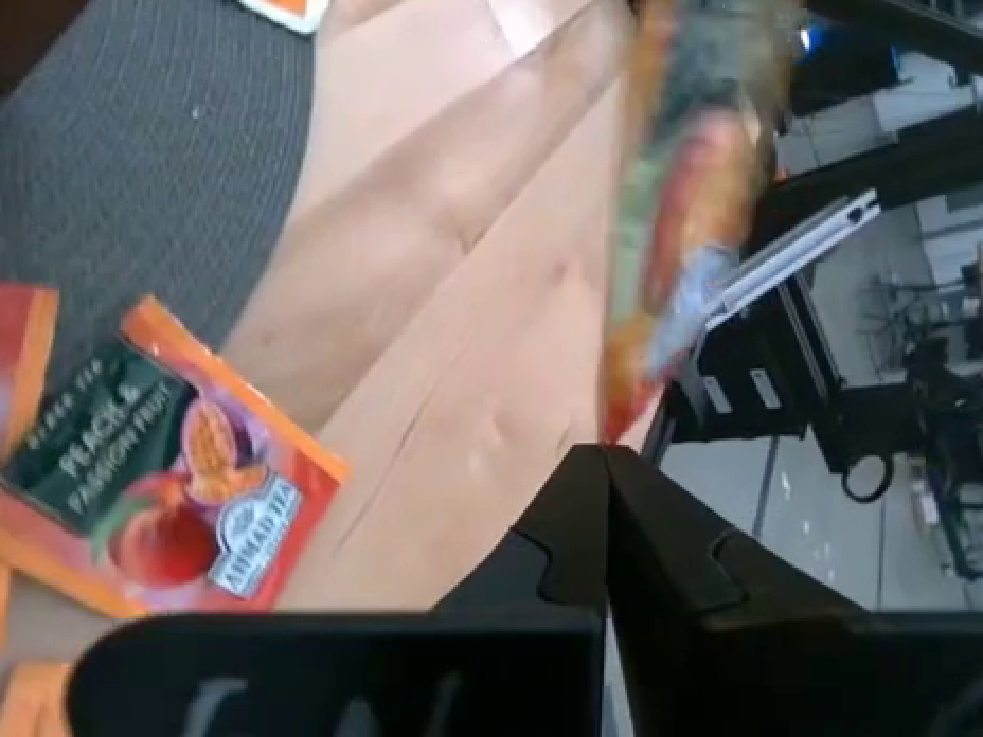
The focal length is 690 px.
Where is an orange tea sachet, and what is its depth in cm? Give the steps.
Pixel: (151, 507)
Edge pixels: (45, 403), (271, 598)
Apparent span = √((271 − 45)² + (598 − 403)²) = 298 px
Physical span ≈ 7.4 cm
Distance = focal length × physical span / apparent span = 690 × 7.4 / 298 = 17.1 cm
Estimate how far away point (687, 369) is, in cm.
41.7
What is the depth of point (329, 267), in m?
0.224
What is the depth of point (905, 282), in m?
4.830
